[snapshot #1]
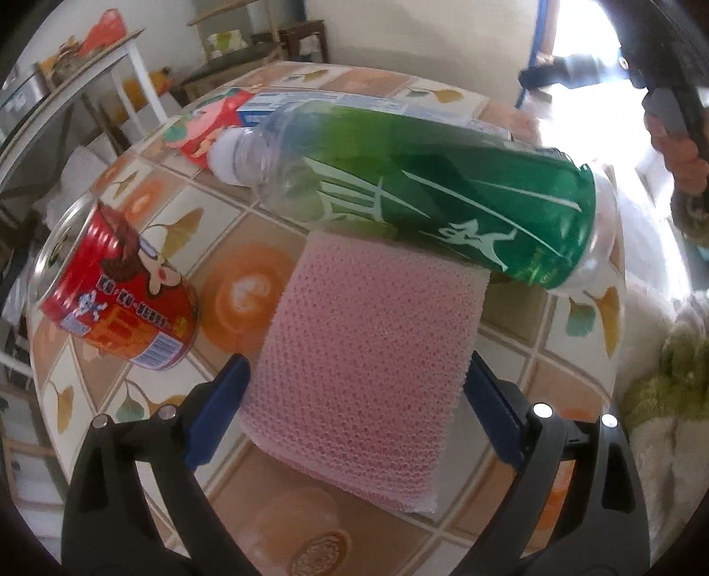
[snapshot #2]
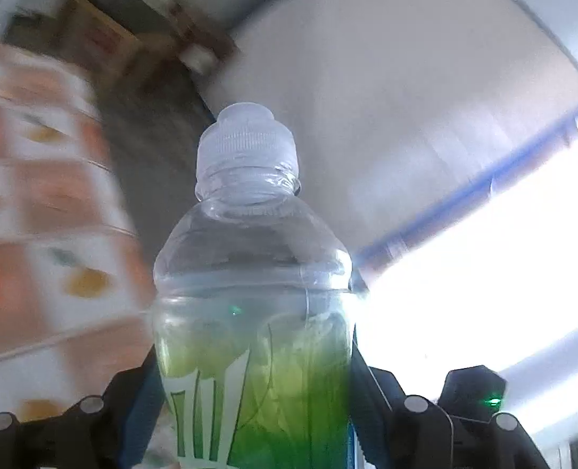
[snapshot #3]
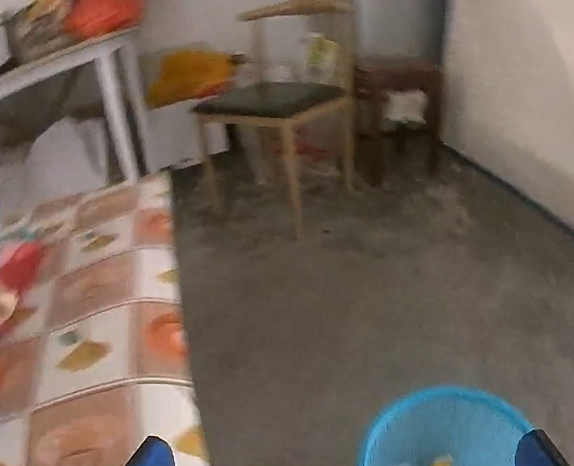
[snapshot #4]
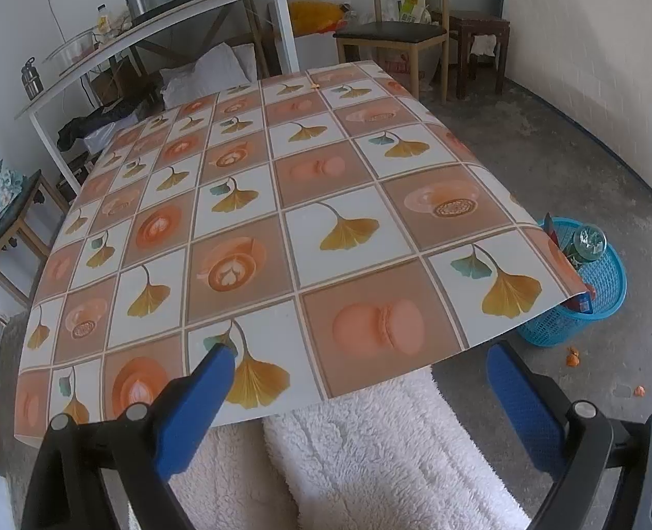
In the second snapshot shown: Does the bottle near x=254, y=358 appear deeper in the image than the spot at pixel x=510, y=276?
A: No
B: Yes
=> A
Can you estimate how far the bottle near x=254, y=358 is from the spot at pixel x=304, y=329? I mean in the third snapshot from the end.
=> 1.5 centimetres
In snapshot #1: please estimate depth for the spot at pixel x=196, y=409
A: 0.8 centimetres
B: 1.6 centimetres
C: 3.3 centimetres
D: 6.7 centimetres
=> D
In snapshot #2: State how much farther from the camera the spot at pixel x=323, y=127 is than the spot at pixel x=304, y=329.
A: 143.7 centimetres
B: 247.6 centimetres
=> A
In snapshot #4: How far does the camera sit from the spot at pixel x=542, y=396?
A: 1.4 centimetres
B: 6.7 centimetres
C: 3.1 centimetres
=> B
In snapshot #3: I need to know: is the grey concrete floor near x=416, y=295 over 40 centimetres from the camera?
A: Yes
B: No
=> A
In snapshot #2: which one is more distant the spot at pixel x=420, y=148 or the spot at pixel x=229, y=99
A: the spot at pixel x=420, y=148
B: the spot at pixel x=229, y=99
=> B
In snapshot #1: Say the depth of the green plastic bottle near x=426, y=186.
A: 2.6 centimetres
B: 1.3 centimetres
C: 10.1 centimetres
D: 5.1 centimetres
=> C
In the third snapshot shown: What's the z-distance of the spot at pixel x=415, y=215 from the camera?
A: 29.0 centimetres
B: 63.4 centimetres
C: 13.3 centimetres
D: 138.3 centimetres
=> D
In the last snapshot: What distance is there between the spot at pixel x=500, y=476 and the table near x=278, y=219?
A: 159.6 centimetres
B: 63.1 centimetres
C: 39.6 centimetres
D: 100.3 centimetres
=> B
